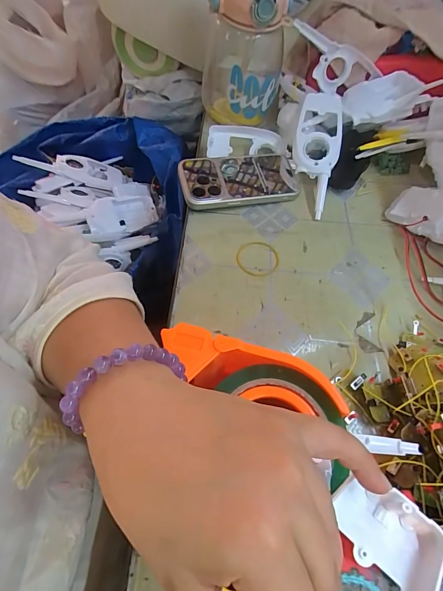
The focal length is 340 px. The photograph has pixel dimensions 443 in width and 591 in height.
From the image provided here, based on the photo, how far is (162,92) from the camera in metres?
0.65

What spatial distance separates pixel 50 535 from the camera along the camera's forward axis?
0.24 m

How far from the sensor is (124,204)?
55.8 centimetres

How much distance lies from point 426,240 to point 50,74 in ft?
3.18

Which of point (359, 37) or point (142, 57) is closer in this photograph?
point (359, 37)

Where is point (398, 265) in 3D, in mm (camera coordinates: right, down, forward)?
(204, -35, 387)

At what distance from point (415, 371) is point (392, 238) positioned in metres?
0.17

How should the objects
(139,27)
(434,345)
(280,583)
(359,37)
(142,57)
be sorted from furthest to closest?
(139,27), (142,57), (359,37), (434,345), (280,583)

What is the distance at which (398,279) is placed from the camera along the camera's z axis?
0.38 metres

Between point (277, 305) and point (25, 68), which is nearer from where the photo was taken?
point (277, 305)

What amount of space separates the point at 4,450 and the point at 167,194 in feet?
1.46

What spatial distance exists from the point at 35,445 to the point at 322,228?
0.36m

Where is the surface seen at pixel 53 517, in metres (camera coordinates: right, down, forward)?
(-0.121, 0.160, 0.242)

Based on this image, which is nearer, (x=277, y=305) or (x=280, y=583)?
(x=280, y=583)

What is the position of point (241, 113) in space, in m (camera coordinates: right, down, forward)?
(0.029, -0.264, 0.486)

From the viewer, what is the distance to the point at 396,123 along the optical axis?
467mm

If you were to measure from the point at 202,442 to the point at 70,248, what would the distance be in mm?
216

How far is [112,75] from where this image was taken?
0.96 meters

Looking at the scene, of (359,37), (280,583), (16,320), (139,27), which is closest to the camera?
(280,583)

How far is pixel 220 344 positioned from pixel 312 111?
35.0 centimetres

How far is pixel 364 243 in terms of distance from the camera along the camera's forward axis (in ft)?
1.33

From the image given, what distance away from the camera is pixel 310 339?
0.33m

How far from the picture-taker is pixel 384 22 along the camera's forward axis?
0.43m
